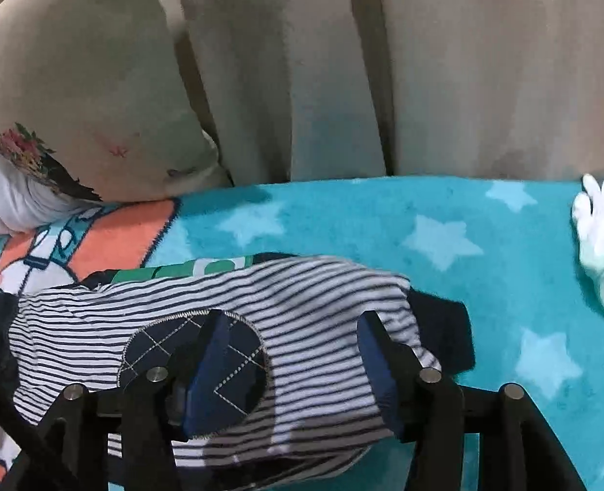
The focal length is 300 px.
Can you tell if the spot at (x=142, y=300) is more than 49 centimeters away from the camera?
no
Can you tell if the spot at (x=338, y=231) is more than 12 centimeters away from the camera?
yes
Can you tell if the spot at (x=369, y=468) is more than 6 centimeters away from the camera?
yes
Can you tell if the spot at (x=66, y=247) is more than 15 centimeters away from the camera?
yes
Can you tell if the spot at (x=146, y=197) is more than 43 centimeters away from the camera?
no
Can you tell if the spot at (x=320, y=482) is more than 19 centimeters away from the camera?
no
Camera distance of the spot at (x=51, y=222)? Tell me briefly.
Depth: 32.7 centimeters.
Kindly provide the distance between the spot at (x=369, y=468) and the spot at (x=66, y=247). Tell me briefly.
Around 38.4 centimeters.
